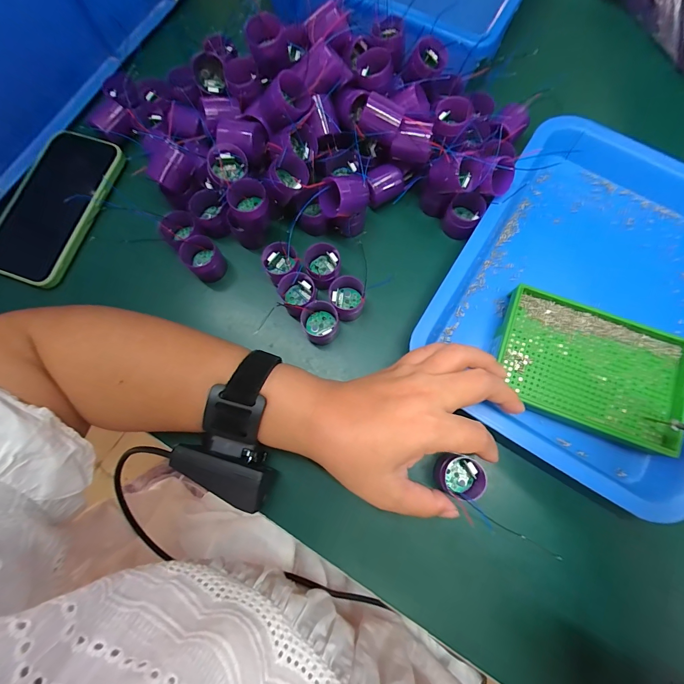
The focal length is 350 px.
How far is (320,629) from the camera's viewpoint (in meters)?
0.220

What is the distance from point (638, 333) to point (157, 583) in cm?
37.3

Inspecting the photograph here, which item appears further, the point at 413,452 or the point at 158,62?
the point at 158,62

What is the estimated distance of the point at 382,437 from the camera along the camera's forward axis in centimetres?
20.4

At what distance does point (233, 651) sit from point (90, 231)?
13.65 inches

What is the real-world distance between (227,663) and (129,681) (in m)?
0.046

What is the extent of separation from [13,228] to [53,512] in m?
0.282

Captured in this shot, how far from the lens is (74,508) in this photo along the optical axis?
0.711 feet

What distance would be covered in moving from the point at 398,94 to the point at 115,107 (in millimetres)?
271

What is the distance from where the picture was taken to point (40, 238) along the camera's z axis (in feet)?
1.262

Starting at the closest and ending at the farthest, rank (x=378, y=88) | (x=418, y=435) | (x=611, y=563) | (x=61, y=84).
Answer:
(x=418, y=435) < (x=611, y=563) < (x=378, y=88) < (x=61, y=84)

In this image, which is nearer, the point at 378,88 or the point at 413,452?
the point at 413,452

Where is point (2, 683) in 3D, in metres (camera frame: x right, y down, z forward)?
(-0.125, 0.126, 0.127)

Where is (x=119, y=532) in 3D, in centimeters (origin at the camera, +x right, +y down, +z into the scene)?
(-17.8, 15.3, 27.7)

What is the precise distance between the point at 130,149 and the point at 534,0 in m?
0.453

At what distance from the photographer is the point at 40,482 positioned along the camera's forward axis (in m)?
0.181

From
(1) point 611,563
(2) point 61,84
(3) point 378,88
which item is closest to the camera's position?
(1) point 611,563

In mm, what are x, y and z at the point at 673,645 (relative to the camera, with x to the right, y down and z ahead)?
(206, 189, 215)

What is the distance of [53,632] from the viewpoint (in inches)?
5.77

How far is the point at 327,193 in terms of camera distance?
27.4cm

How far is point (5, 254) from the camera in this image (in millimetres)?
337

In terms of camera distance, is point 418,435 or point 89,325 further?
point 89,325

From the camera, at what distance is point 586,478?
250 mm
